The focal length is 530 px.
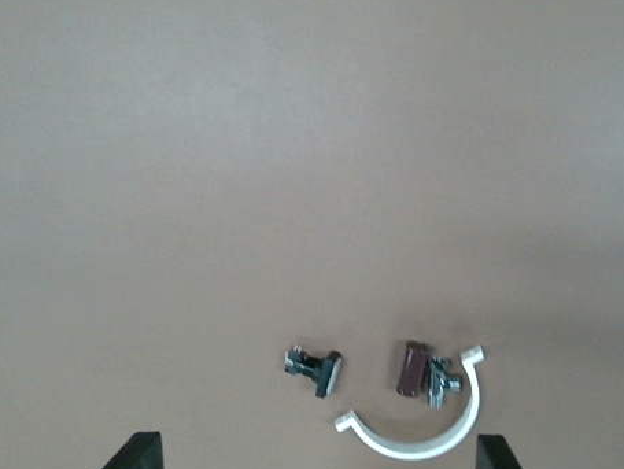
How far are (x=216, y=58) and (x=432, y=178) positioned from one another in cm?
27.8

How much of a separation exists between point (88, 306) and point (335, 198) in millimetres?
339

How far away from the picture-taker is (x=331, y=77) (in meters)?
0.598

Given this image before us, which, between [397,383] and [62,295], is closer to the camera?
[397,383]

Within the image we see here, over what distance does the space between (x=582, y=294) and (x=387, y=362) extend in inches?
9.48

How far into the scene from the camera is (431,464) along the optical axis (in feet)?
2.103

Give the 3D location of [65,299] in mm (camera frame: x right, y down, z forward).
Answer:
(-307, 82, 683)

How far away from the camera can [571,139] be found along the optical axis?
0.567m

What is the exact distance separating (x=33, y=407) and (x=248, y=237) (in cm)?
37.5

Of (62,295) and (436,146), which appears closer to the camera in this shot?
(436,146)

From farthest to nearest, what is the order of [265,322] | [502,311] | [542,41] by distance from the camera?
[265,322] → [502,311] → [542,41]

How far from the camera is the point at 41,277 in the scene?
2.243ft

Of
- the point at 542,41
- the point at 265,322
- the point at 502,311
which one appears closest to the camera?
the point at 542,41

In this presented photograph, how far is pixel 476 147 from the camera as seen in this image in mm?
584

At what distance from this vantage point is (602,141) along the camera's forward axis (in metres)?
0.562

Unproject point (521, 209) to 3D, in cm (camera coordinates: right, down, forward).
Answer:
(23.7, -2.9, 58.5)

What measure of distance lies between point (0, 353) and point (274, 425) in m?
0.368

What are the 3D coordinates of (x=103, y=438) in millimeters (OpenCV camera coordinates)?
(-273, 268, 703)

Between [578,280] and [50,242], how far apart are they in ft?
2.078

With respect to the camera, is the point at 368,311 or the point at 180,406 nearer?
the point at 368,311

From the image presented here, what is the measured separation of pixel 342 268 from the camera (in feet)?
2.050

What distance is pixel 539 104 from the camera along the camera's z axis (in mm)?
568

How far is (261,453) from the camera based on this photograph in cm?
67.3
